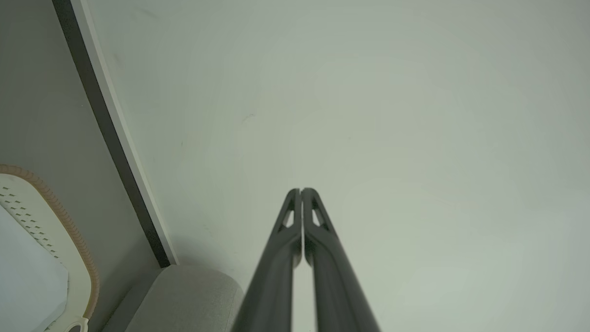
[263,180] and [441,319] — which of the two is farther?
[441,319]

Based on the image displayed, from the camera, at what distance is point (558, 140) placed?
1.782ft

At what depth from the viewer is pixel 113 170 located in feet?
2.08

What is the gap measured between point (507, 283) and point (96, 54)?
4.597ft

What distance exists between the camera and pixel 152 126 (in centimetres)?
58.7

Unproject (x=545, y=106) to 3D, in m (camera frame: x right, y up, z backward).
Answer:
(0.569, 0.137, -0.513)

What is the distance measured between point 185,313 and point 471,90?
84.2 cm

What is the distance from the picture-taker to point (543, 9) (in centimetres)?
43.2

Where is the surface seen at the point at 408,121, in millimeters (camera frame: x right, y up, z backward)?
(266, 104, -554)

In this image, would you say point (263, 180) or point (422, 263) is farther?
point (422, 263)

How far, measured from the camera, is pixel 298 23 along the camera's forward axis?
18.52 inches

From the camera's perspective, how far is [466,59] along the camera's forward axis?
1.592ft

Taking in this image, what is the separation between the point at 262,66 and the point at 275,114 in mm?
105

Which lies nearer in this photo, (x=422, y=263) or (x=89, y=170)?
(x=89, y=170)

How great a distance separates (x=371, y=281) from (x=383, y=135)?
56.1cm

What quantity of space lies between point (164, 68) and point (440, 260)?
3.157ft

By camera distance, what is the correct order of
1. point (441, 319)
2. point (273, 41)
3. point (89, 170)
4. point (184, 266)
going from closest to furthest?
point (273, 41) < point (89, 170) < point (184, 266) < point (441, 319)

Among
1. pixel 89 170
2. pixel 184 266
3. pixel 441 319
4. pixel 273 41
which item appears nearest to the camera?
pixel 273 41

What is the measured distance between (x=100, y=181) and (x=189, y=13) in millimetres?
460

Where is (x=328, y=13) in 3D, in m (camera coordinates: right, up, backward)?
(0.065, 0.293, -0.460)

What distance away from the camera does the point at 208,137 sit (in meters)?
0.59

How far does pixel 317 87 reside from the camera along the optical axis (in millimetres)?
526

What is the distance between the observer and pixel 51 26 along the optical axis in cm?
45.8
